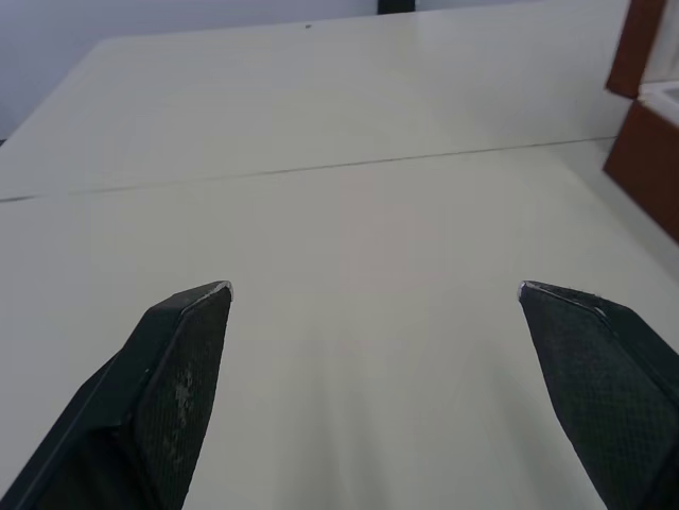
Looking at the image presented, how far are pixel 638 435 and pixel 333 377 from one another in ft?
0.44

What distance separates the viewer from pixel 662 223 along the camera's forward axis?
0.773 feet

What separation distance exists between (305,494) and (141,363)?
4.46 inches

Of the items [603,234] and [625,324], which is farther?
[603,234]

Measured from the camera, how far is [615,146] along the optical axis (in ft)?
0.88

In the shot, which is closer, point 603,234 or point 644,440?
point 644,440

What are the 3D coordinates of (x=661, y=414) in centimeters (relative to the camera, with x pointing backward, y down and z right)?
(-5.9, 2.3, 4.6)

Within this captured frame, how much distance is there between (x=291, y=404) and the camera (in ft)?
0.58

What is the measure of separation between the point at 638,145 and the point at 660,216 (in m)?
0.05

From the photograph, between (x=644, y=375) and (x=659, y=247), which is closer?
(x=644, y=375)

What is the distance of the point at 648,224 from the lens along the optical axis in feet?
0.80

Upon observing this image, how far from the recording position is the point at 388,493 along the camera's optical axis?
14.8 cm

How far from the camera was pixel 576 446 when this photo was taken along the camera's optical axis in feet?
0.26

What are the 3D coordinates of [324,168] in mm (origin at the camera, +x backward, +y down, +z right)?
(-320, -64, -12)

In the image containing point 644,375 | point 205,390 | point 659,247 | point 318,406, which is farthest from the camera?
point 659,247

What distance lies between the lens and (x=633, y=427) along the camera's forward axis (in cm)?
6.3

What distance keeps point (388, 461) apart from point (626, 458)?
0.350 ft

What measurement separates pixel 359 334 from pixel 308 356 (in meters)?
0.03

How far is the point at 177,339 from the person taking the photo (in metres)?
0.07

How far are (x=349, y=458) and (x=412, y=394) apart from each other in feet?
0.12

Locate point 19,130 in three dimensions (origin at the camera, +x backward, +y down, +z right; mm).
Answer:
(-416, -122, -321)

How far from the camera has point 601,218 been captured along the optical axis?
0.25 metres

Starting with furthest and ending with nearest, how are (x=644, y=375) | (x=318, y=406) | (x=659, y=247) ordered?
(x=659, y=247), (x=318, y=406), (x=644, y=375)
